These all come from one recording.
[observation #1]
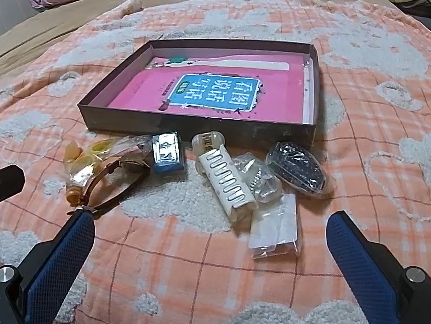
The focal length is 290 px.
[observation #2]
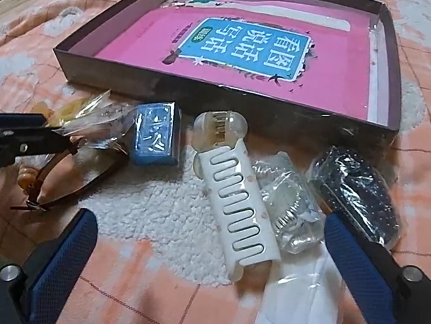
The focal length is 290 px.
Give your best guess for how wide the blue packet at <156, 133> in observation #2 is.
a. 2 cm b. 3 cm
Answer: b.
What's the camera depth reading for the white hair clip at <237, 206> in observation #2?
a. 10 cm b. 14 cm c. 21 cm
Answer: b.
